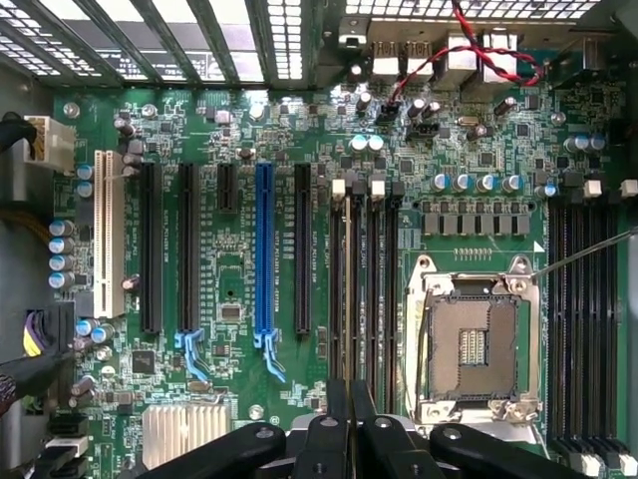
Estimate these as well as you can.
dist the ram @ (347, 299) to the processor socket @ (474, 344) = 8 cm
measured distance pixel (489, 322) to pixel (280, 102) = 17 cm
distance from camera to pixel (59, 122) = 21 cm
